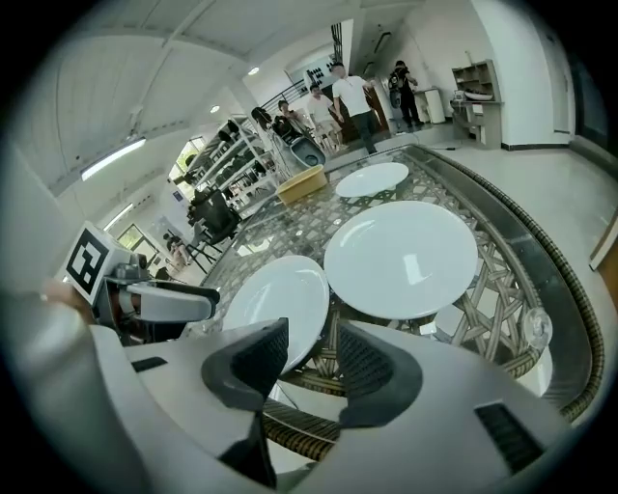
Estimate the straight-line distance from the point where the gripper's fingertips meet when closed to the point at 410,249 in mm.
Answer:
125

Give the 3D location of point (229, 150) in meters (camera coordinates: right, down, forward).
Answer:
(-1.509, -1.764, 2.148)

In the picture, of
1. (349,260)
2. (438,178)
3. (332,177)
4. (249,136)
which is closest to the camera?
(349,260)

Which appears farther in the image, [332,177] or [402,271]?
[332,177]

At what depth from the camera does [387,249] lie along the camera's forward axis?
0.153 metres

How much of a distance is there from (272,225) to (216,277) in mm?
209

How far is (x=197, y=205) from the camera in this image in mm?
1953

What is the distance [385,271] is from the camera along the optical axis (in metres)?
0.135

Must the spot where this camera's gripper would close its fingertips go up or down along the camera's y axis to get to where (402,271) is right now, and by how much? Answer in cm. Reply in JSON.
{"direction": "up", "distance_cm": 3.0}

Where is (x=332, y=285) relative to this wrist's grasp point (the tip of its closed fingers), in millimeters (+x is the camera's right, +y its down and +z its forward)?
(26, -18, 28)

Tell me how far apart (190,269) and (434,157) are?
4.655 meters

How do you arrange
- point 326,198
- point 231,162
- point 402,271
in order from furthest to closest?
point 231,162
point 326,198
point 402,271

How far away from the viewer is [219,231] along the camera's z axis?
207.6cm

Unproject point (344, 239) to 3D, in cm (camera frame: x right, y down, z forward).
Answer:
(4.1, -1.0, 18.4)

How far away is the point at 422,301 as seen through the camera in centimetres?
9.0

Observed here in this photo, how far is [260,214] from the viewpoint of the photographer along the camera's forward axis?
21.01 inches

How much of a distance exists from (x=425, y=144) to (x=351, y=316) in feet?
10.882

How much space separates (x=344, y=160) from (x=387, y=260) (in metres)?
2.994

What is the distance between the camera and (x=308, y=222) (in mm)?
311

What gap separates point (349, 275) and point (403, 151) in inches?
17.39

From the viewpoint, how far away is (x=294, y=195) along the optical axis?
42.3 cm

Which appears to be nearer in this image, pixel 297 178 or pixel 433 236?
pixel 433 236

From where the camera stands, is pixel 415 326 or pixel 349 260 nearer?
pixel 415 326

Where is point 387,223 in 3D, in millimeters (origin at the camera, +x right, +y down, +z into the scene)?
(97, -32, 175)

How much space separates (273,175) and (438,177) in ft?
9.424

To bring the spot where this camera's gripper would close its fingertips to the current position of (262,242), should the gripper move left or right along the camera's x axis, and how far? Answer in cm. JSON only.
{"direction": "left", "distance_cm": 11.8}

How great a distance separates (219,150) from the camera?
87.02 inches
